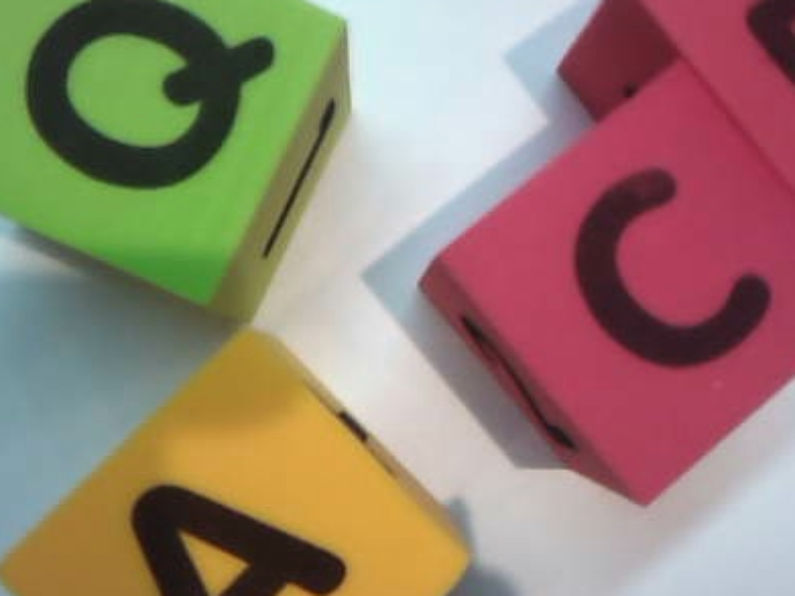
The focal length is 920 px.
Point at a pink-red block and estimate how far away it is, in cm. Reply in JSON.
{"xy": [645, 291], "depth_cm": 14.3}
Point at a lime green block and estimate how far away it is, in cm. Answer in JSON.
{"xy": [135, 98], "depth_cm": 13.9}
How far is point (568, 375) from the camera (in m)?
0.141
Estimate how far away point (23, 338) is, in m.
0.183
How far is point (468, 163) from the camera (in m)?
0.193
